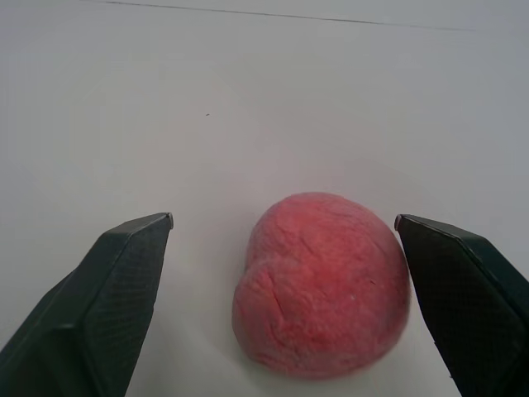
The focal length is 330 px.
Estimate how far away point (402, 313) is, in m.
0.08
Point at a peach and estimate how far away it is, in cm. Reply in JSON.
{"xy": [322, 285], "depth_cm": 7.8}
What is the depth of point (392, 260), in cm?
8.5
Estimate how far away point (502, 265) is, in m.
0.06
